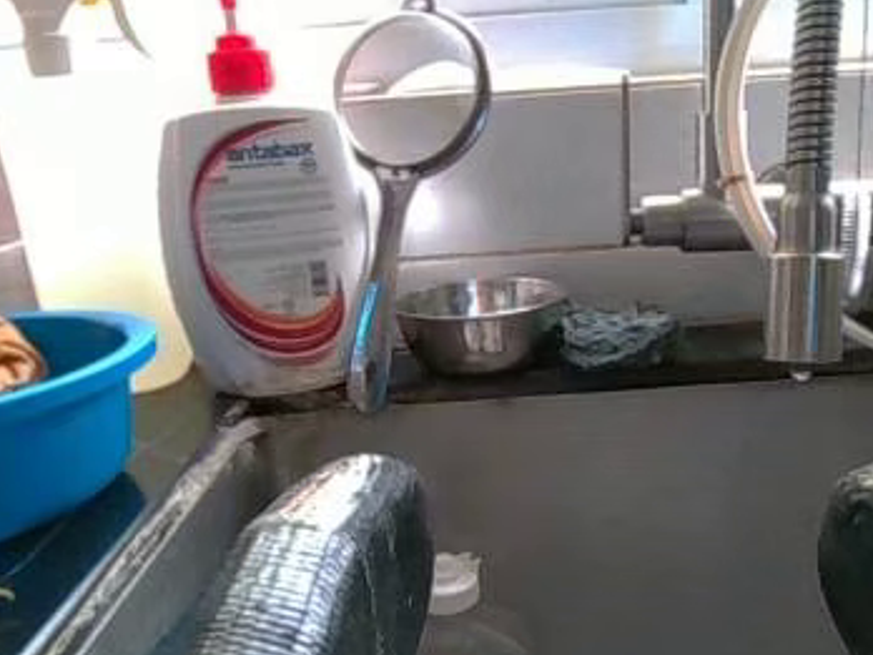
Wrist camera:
Check whether the width of the small steel bowl seen at <470, 330> is under 40 mm. (Y/N)
N.
What is the distance between the camera and the bottle seen at <264, 217>?
447 mm.
